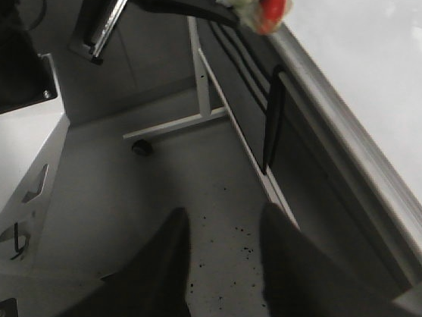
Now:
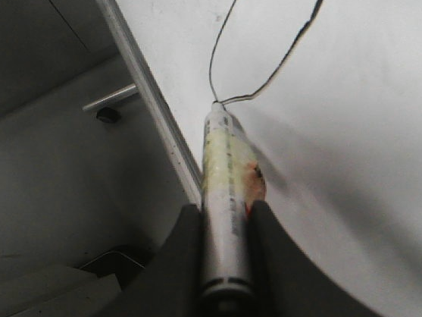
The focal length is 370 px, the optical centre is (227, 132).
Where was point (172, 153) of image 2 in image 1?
[299, 69]
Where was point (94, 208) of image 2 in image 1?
[114, 233]
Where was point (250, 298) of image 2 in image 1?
on the gripper
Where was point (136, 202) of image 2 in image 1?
[156, 231]
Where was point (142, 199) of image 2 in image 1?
hidden
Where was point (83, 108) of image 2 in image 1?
[122, 139]
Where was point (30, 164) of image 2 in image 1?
[60, 183]
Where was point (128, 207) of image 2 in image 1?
[147, 235]
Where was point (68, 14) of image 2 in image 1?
[132, 53]
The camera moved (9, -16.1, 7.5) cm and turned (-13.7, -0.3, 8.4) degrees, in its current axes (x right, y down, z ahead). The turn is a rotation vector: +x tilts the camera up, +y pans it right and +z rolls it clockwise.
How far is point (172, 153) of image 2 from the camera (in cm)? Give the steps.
Same point in image 1: (299, 69)
Lens distortion: small
Without the rotation = (299, 69) rotated by (13.7, 0.3, -8.4) degrees = (289, -39)
Parallax in y = -39 - 153 = -192 px
Pixels from centre = -39 - 132 = -171 px
Depth = (focal length * move down - pixels from centre * move ahead) / parallax = (370 * (-16.1) - (-171) * 7.5) / (-192) = (-5957 - (-1282.5)) / (-192) = -4674.5 / (-192) = 24.3 cm
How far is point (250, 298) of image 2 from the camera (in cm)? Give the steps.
Same point in image 1: it moves with the camera, so can't triangulate
Depth by eye ≈ 7.7 cm
